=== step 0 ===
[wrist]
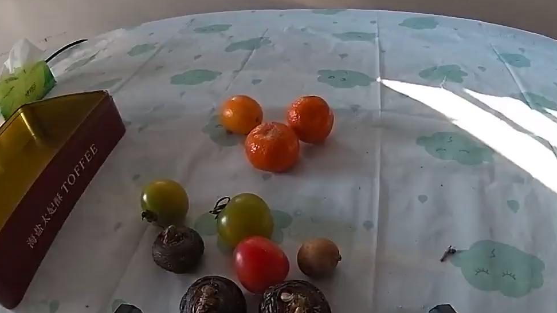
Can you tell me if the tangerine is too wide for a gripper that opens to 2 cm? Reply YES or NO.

YES

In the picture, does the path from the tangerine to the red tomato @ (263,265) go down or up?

down

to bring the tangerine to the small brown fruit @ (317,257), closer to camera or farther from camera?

closer

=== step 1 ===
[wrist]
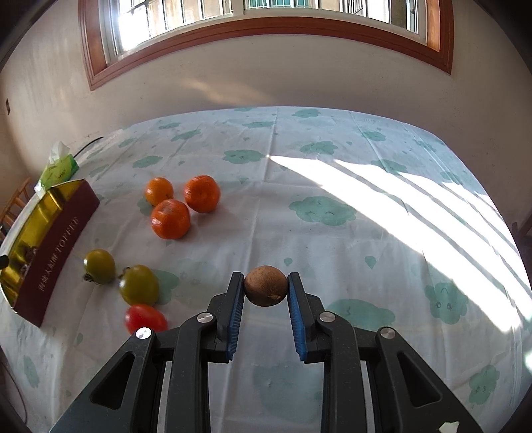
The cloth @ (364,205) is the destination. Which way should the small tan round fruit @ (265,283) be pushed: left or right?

right

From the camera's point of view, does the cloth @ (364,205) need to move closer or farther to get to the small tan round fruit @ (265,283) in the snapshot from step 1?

closer

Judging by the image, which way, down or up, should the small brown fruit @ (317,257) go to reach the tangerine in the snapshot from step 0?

up

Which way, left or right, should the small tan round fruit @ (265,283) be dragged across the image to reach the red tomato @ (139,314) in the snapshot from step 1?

left

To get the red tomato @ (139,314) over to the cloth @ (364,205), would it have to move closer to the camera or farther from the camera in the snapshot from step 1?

farther

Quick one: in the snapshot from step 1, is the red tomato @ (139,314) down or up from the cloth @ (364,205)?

down

